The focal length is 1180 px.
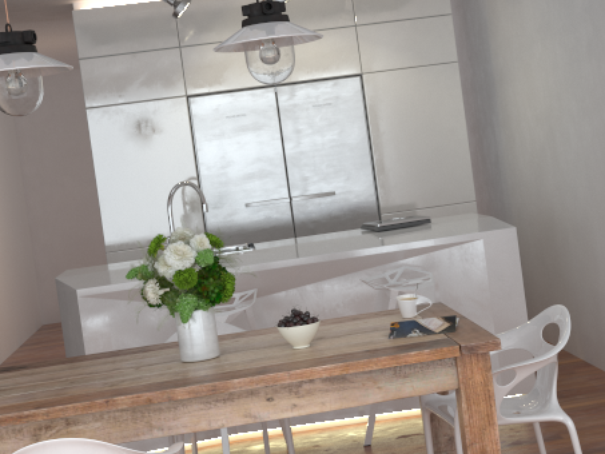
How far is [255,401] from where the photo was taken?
140 inches

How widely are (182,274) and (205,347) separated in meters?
0.26

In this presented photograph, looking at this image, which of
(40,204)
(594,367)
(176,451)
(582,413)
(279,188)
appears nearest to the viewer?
(176,451)

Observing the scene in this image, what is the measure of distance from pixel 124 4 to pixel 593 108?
3135mm

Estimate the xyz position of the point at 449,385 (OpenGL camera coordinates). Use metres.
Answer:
(0.45, -0.48, -3.60)

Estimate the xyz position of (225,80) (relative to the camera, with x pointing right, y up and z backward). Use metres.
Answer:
(-0.49, 0.93, -7.52)

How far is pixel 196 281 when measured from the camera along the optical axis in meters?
3.88

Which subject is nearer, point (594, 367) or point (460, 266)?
point (460, 266)

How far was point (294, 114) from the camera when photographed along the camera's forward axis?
7574 millimetres

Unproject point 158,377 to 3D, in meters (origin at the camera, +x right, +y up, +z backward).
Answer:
(-0.45, -0.47, -3.72)

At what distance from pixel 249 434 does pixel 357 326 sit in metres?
1.92

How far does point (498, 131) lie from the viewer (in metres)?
7.86

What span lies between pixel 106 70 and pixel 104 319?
7.62 ft

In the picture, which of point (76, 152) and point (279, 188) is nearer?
point (279, 188)

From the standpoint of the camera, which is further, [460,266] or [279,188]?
[279,188]

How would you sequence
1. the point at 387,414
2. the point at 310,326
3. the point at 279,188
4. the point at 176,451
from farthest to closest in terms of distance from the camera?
the point at 279,188 > the point at 387,414 > the point at 310,326 > the point at 176,451

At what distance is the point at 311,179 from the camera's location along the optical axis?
7.61 m

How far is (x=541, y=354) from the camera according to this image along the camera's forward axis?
4230 mm

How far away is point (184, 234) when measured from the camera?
391 cm

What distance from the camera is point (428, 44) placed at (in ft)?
24.9

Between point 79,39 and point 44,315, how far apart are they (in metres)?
5.22

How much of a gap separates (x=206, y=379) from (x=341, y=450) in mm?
2013

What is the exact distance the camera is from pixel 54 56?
10551 mm
